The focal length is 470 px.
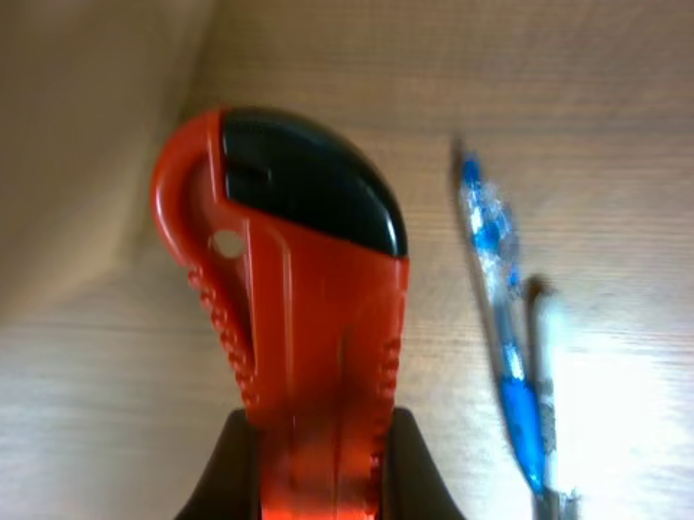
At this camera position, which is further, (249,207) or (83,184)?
(83,184)

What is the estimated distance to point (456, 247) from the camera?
0.184 m

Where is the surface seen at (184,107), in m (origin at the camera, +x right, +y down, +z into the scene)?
(-0.061, -0.058, 0.173)

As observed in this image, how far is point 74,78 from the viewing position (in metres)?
0.172

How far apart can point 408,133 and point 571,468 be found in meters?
0.158

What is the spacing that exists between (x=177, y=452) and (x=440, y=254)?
0.148 m

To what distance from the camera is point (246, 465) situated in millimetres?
67

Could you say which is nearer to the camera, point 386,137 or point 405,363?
point 386,137

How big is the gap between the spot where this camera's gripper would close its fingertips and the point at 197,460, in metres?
0.145

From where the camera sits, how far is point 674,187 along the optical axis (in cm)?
17.6

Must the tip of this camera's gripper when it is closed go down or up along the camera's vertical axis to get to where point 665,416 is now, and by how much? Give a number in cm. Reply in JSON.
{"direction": "down", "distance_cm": 3.0}

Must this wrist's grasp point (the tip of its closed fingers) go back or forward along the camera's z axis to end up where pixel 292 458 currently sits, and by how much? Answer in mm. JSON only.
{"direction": "back", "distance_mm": 17}

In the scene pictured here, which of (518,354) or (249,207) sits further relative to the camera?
(518,354)

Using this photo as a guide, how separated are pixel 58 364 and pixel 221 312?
17.1 cm

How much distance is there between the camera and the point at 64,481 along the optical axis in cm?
21.8

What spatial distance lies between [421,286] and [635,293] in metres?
0.082

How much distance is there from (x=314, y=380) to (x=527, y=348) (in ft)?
0.467

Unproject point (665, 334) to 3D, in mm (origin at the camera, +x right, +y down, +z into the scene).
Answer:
(125, 29, 190)

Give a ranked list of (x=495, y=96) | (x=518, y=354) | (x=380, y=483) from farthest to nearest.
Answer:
1. (x=518, y=354)
2. (x=495, y=96)
3. (x=380, y=483)

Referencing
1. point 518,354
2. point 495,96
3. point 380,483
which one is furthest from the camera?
point 518,354

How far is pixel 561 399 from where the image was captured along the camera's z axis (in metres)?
0.193

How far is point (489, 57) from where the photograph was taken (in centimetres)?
16.6

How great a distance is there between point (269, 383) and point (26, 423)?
201 mm

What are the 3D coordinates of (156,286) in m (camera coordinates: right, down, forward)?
(-0.079, 0.011, 0.191)

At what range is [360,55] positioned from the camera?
0.167 metres

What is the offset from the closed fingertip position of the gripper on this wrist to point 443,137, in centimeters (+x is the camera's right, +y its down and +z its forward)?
(4.0, -7.9, 7.9)

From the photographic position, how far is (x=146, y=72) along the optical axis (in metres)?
0.170
